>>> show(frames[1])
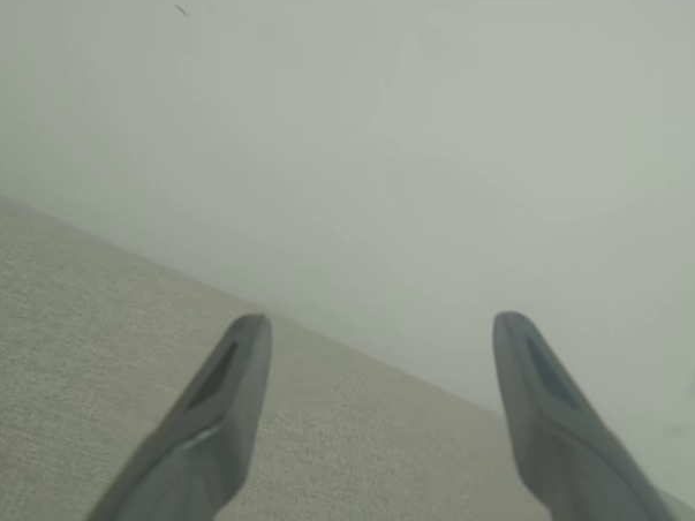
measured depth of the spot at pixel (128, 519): 69 mm
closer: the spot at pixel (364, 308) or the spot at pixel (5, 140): the spot at pixel (5, 140)
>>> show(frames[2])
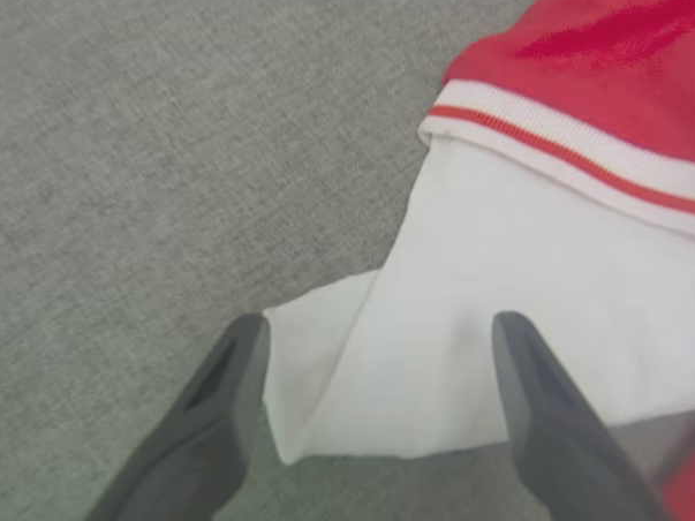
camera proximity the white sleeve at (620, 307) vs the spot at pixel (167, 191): the white sleeve at (620, 307)
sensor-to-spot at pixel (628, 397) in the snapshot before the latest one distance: 770 mm
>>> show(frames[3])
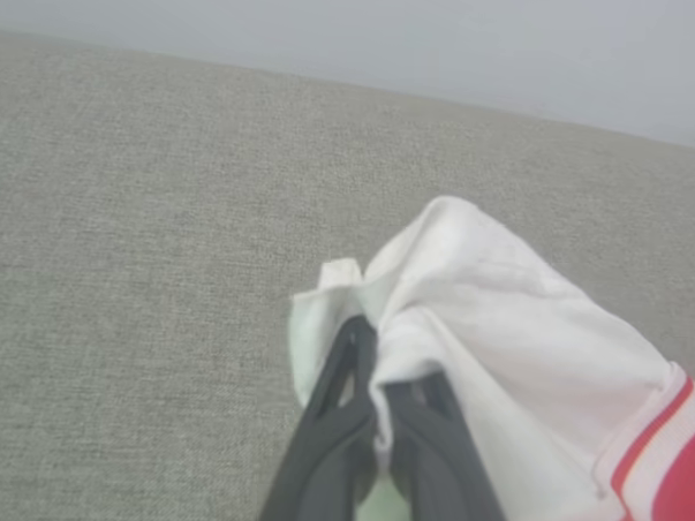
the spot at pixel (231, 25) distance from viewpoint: 524 mm
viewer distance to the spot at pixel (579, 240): 282 mm
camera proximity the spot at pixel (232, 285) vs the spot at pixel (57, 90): the spot at pixel (232, 285)
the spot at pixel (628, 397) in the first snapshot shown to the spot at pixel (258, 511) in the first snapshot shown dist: 661 mm
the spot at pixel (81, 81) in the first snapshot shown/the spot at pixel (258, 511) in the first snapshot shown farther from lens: the spot at pixel (81, 81) in the first snapshot shown
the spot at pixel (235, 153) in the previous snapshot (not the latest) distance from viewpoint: 151 mm
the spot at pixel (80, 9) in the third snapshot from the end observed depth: 523 mm
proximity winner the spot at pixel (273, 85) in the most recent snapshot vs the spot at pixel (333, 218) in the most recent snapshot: the spot at pixel (333, 218) in the most recent snapshot
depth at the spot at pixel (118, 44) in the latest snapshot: 529 mm
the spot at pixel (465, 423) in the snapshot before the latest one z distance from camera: 119 mm
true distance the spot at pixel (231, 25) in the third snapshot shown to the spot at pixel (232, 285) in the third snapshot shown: 380 mm
